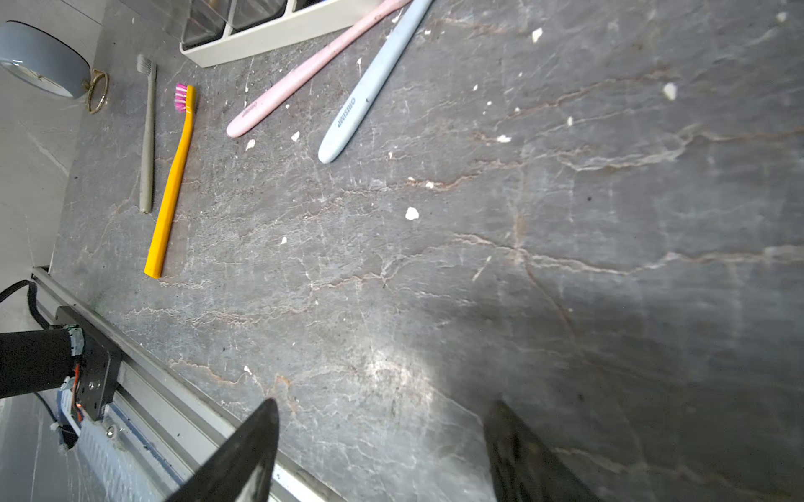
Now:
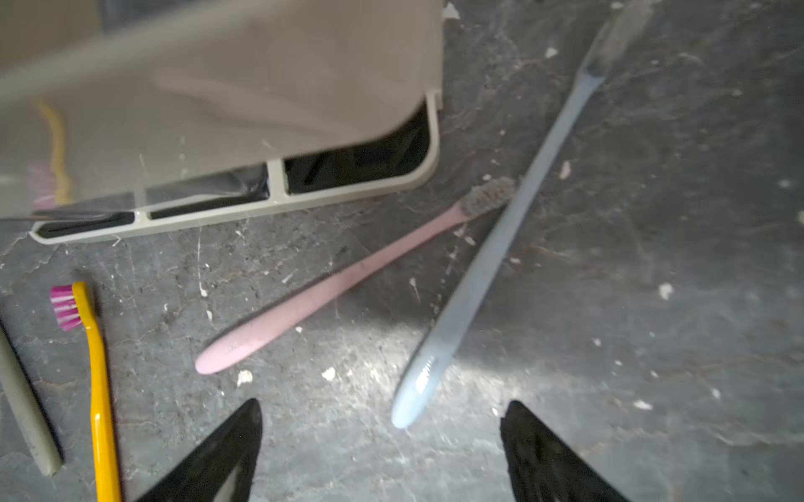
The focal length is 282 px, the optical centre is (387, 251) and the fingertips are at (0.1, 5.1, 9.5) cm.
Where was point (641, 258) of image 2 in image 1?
[521, 11]
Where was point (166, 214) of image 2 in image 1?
[238, 30]
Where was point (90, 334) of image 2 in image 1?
[187, 119]
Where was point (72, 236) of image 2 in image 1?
[195, 47]
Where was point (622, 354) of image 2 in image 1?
[493, 95]
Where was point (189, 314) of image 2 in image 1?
[236, 105]
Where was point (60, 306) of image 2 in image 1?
[178, 93]
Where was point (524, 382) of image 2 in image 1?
[415, 128]
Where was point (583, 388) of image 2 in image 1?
[458, 128]
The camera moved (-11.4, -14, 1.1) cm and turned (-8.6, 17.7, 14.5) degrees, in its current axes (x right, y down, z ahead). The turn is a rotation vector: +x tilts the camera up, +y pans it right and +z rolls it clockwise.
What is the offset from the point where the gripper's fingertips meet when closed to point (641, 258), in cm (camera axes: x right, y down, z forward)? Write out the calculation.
Same point in image 1: (521, 11)
Lens distortion: small
Corrected for the turn = (521, 11) rotated by (8.6, -17.7, -14.5) degrees = (366, -71)
Disparity in y = -71 − 258 = -329 px
Pixels from centre = -71 − 251 = -322 px
Depth = (focal length × move down − pixels from centre × move ahead) / disparity = (282 × (-14) − (-322) × 1.1) / (-329) = (-3948 − (-354.2)) / (-329) = -3593.8 / (-329) = 10.9 cm
Right of the camera = (x − centre x) × depth / focal length = (641 − 387) × 10.9 / 282 = 9.8 cm
Down from the camera = (y − centre y) × depth / focal length = (258 − 251) × 10.9 / 282 = 0.3 cm
From the fingertips = (right, down, depth) − fingertips = (9.8, 0.3, 10.9) − (0.1, 5.1, 9.5) = (9.7, -4.8, 1.4) cm
Is that point where the fingertips would close? no
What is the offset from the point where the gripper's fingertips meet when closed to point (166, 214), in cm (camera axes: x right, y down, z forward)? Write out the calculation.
Same point in image 1: (238, 30)
Lens distortion: small, but non-square pixels can throw off triangulation
Depth by eye ≈ 14.1 cm
Right of the camera ≈ -11.1 cm
Down from the camera ≈ -1.7 cm
From the fingertips = (right, down, depth) − fingertips = (-11.1, -1.7, 14.1) − (0.1, 5.1, 9.5) = (-11.2, -6.8, 4.6) cm
Is that point where the fingertips would close? no
